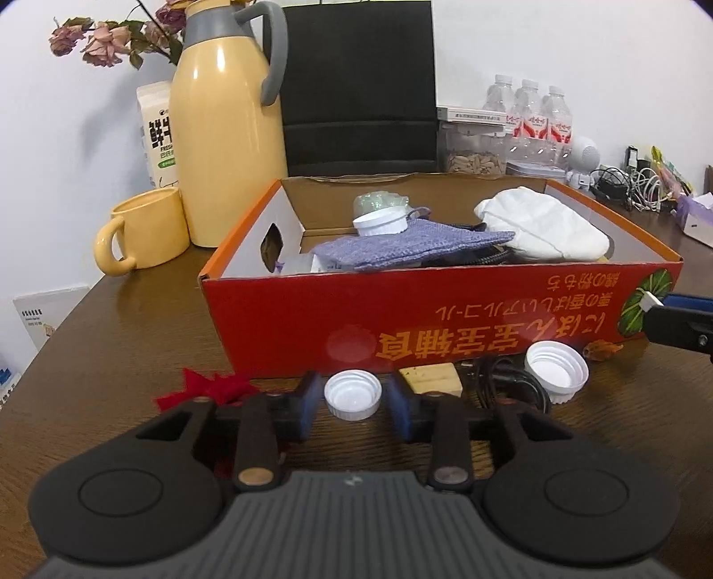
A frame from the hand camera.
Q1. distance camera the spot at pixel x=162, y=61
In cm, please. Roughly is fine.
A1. approx. 43 cm

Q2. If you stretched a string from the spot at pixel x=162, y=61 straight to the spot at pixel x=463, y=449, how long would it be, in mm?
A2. approx. 708 mm

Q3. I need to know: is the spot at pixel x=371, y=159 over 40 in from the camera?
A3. no

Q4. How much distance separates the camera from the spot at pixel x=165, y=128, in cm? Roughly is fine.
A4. approx. 36 cm

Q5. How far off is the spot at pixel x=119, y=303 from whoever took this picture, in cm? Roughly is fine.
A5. approx. 28 cm

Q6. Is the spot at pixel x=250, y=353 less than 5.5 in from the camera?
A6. no

